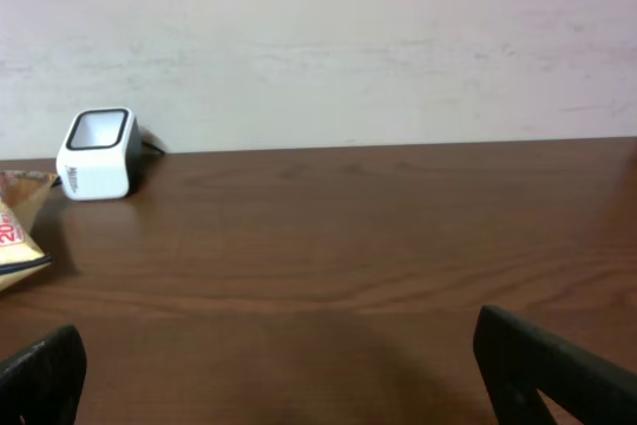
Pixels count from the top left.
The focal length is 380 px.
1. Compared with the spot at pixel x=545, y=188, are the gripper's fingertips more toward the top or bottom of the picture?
The gripper's fingertips are closer to the bottom edge than the spot at pixel x=545, y=188.
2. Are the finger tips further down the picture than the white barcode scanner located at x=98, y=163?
Yes.
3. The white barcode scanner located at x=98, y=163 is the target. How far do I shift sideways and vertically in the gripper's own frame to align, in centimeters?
Go 21.3 centimeters left and 7.1 centimeters down.
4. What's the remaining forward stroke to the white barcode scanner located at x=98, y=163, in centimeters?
That'd be 37.8 centimeters.
